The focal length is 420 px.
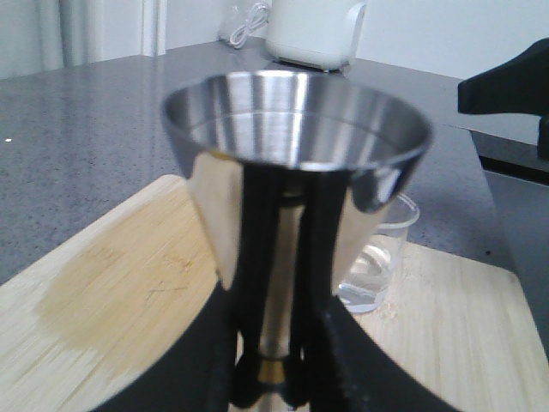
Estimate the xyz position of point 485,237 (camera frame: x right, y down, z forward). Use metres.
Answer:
(0.188, 0.044, 0.381)

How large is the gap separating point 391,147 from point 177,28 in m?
0.916

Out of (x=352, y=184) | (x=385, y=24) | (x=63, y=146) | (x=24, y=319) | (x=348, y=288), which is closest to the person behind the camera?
(x=352, y=184)

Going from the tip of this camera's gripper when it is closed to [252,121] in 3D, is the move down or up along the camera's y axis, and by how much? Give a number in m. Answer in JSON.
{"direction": "up", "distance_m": 0.050}

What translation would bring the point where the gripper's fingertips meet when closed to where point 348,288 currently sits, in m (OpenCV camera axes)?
(0.041, 0.022, 0.115)

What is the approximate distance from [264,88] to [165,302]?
0.153 metres

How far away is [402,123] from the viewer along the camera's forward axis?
10.1cm

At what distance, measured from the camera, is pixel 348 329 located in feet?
0.260

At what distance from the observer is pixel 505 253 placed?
0.358 metres

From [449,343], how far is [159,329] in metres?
0.150

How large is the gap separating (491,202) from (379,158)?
16.02 inches

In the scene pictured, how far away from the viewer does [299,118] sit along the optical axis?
114mm

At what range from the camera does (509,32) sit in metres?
1.117

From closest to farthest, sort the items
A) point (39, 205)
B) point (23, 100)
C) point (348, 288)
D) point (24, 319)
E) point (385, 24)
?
point (24, 319)
point (348, 288)
point (39, 205)
point (23, 100)
point (385, 24)

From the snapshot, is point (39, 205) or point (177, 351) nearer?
point (177, 351)

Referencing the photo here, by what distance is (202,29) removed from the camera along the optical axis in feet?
3.353

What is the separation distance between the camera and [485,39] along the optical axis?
1140 mm

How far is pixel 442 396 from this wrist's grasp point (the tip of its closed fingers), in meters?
0.125

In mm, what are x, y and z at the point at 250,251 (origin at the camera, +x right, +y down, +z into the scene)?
(-4, 11, 71)

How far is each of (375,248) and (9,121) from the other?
407 millimetres

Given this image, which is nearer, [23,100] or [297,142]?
[297,142]

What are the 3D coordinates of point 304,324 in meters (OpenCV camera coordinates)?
(0.006, 0.027, 0.083)

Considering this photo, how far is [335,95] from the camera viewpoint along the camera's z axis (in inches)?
4.39

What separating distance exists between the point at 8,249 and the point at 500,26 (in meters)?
1.227

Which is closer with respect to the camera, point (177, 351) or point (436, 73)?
point (177, 351)

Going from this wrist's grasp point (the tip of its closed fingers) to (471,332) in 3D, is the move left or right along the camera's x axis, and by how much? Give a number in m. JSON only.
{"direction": "right", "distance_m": 0.109}

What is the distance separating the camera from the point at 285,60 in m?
0.968
